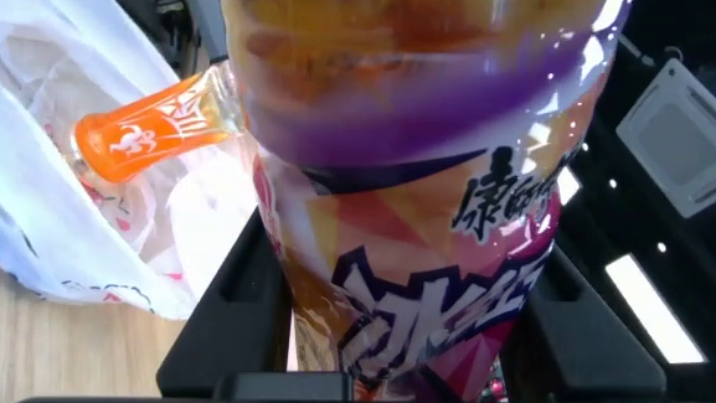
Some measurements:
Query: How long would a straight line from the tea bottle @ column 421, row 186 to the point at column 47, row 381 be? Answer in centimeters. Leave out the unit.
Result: 31.0
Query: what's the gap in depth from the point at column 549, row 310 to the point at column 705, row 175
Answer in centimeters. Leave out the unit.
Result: 277.8
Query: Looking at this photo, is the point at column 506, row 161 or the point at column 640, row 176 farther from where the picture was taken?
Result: point at column 640, row 176
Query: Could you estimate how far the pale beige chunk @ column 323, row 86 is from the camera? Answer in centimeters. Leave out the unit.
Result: not in frame
